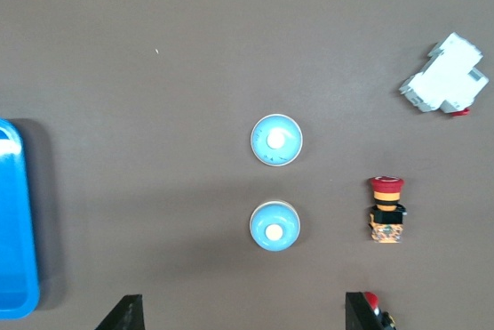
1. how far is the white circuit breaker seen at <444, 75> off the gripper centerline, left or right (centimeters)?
20.9 centimeters right
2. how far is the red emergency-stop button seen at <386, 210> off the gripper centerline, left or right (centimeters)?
15.5 centimeters right
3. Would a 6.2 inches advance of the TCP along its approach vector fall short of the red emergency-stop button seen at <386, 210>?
Yes
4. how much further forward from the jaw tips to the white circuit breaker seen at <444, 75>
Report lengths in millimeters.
229 millimeters
